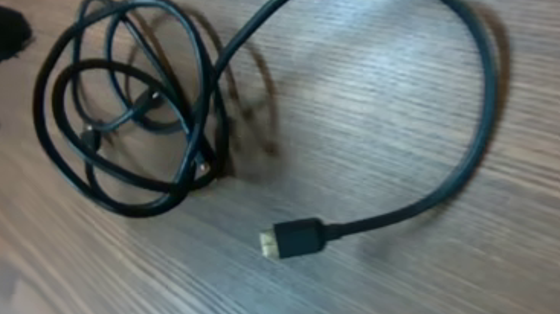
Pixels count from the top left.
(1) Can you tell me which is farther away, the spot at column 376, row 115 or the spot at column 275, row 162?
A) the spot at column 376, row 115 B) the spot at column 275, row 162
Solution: B
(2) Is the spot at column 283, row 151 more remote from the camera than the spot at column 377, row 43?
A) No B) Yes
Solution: B
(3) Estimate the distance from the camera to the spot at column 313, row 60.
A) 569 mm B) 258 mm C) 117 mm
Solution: B
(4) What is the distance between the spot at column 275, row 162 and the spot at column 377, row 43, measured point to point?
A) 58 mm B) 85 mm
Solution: B
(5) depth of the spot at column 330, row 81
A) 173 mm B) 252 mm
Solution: B
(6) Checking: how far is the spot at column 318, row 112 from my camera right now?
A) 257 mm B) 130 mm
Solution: A
